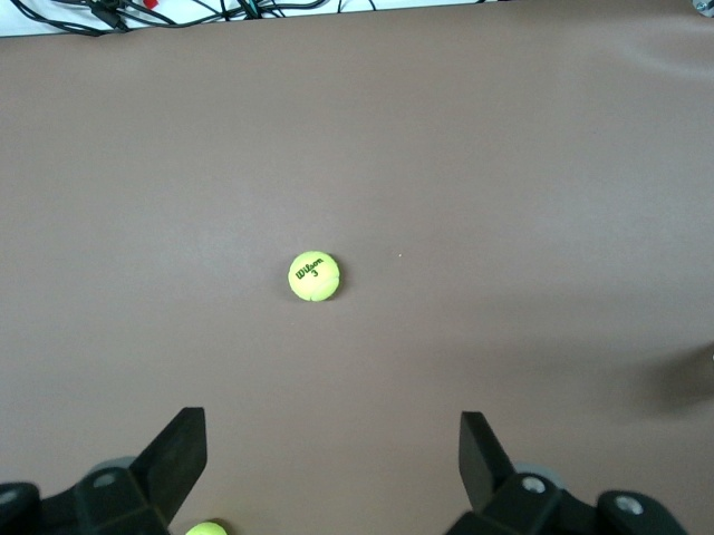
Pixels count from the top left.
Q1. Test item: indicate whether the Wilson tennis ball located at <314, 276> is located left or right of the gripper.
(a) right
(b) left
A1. (b)

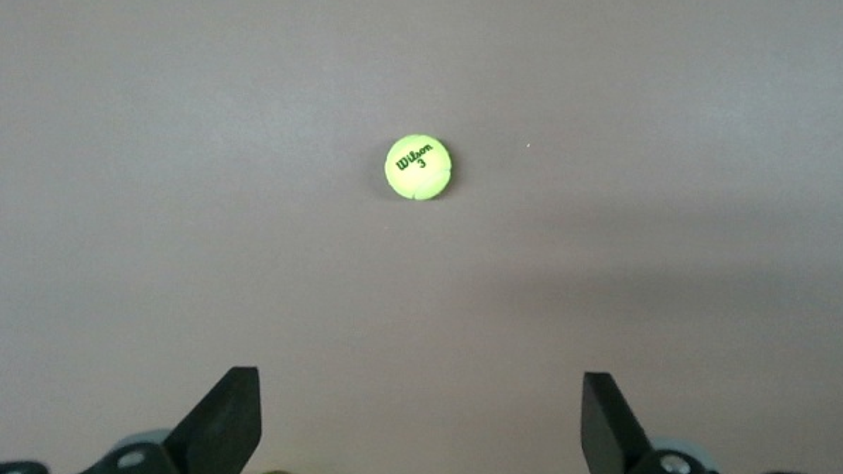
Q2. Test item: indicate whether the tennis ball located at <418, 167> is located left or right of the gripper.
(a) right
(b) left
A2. (b)

